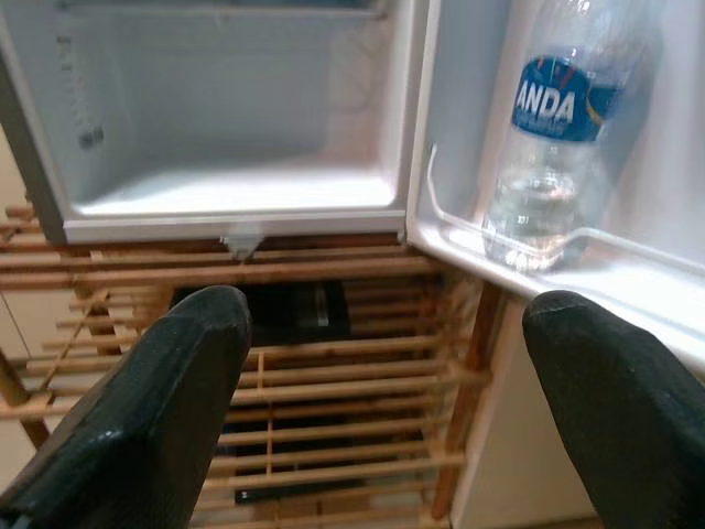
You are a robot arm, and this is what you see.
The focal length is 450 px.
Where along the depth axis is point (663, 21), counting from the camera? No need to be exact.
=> Close to 25 centimeters.
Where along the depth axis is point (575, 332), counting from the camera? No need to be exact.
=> Close to 8 centimeters.
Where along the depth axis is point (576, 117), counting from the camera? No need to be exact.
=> Close to 27 centimeters.
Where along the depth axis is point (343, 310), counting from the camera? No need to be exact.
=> Close to 60 centimeters.
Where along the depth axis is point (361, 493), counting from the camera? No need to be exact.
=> Close to 79 centimeters.
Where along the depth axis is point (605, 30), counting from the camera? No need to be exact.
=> Close to 26 centimeters.
